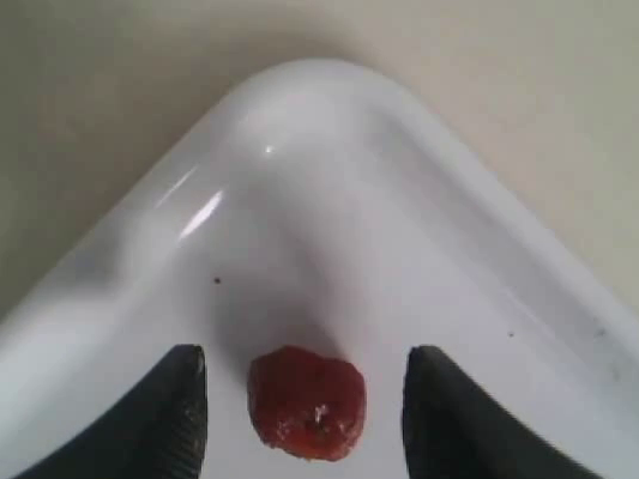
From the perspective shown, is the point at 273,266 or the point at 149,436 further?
the point at 273,266

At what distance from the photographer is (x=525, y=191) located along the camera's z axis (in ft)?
0.46

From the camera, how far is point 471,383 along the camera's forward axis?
0.10 m

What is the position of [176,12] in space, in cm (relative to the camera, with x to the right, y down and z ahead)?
(-3.5, -5.6, 14.3)

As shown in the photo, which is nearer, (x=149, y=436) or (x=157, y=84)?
(x=149, y=436)

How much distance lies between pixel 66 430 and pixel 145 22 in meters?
0.10

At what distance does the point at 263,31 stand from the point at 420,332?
8.2 cm

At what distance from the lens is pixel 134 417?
0.09m

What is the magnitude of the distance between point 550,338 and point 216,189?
0.282 ft

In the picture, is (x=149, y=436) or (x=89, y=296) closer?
(x=149, y=436)

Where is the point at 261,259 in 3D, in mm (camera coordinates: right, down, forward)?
(-14, 5, 143)

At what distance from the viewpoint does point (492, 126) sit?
14.1 cm

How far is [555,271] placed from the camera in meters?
0.14

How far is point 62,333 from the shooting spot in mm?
143

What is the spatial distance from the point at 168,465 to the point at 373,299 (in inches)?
2.59

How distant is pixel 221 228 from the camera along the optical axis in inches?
5.62

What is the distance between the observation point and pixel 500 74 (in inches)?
5.51

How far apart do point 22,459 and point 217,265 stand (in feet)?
0.23

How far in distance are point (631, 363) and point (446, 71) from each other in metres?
0.08

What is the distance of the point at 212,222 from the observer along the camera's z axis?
0.14 metres

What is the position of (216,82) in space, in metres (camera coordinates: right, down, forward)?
(-0.025, -0.038, 0.142)
